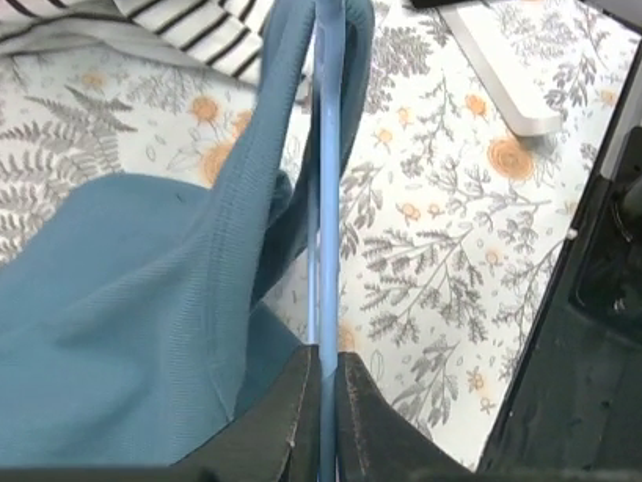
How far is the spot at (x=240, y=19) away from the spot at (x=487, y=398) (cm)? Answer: 32.4 cm
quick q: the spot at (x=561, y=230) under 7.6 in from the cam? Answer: no
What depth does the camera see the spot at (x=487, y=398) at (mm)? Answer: 389 mm
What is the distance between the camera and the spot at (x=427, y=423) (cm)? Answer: 37.3 cm
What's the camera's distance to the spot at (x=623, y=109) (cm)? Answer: 55.3 cm
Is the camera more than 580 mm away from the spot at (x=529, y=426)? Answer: no
